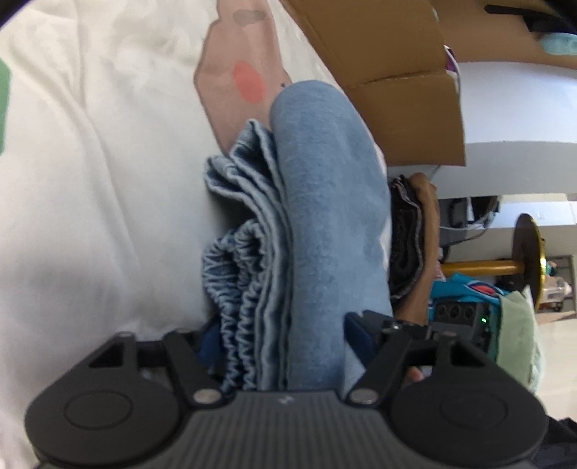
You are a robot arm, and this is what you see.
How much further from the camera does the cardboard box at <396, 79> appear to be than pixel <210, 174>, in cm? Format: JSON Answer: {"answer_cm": 23.5}
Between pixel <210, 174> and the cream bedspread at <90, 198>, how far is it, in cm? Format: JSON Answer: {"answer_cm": 6.7}
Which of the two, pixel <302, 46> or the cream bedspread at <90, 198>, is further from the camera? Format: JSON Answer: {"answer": "pixel <302, 46>"}
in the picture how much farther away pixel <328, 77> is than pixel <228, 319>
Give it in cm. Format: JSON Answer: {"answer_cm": 21.1}
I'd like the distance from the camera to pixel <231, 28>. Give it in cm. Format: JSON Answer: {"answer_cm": 15.0}
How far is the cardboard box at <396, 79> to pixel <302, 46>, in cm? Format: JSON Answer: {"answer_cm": 19.8}
